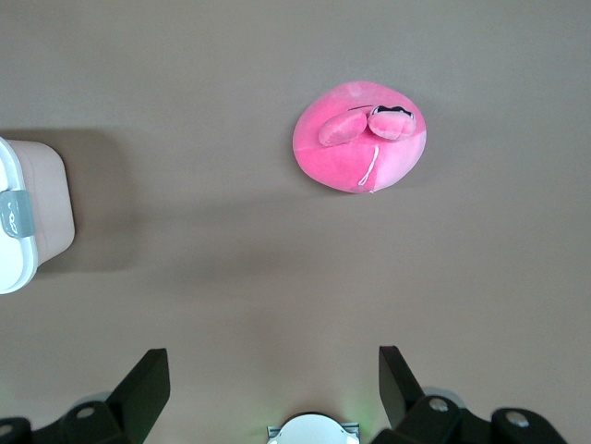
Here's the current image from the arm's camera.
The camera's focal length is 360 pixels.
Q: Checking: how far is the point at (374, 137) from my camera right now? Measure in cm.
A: ~44.4cm
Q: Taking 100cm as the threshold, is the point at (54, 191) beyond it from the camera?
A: No
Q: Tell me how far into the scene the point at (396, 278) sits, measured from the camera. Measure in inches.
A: ~25.3in
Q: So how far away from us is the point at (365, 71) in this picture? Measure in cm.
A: ~56.5cm
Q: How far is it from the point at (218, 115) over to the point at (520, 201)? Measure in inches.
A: ~20.8in
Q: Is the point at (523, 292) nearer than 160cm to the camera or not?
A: Yes
